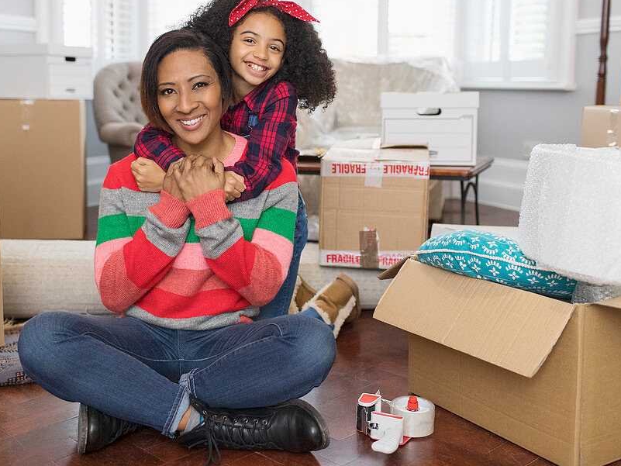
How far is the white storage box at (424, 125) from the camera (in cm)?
280.3
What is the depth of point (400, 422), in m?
1.58
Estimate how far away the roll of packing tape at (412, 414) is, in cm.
158.6
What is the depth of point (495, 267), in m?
1.55
